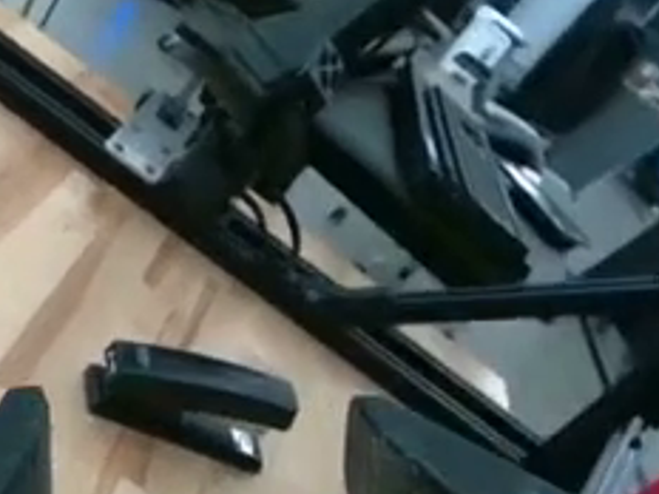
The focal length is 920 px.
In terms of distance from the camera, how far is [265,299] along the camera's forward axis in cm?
83.2

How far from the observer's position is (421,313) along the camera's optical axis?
87.8cm

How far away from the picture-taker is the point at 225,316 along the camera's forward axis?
753 mm

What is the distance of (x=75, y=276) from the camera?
24.70 inches

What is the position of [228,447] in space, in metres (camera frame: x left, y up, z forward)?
(0.065, -0.128, 0.587)

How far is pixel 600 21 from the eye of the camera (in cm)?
429.2

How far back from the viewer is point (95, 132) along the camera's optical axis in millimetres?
799

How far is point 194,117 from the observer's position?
2.564ft

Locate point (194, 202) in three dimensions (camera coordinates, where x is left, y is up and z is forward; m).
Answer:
(0.114, 0.037, 0.769)

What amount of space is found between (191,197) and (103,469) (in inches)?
12.42

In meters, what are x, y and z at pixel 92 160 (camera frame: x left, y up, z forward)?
(0.204, 0.075, 0.774)

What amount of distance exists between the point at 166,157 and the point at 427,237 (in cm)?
47.1

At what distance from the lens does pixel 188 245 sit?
0.804 meters

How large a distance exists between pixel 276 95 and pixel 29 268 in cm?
23.0

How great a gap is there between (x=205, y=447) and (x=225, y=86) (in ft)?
0.943

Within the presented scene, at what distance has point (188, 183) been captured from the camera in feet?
2.484
